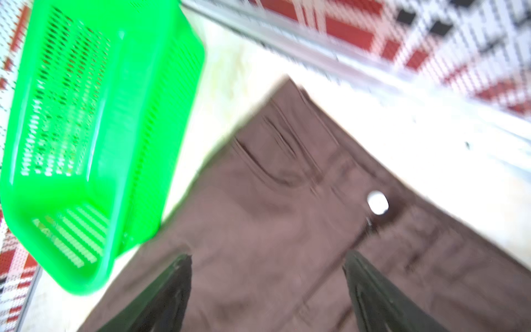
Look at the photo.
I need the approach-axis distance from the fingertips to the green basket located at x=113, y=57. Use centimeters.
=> Approximately 32.0cm.
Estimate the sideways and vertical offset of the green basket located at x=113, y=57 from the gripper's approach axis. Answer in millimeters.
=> It's 284mm to the left and 99mm up in the gripper's frame.
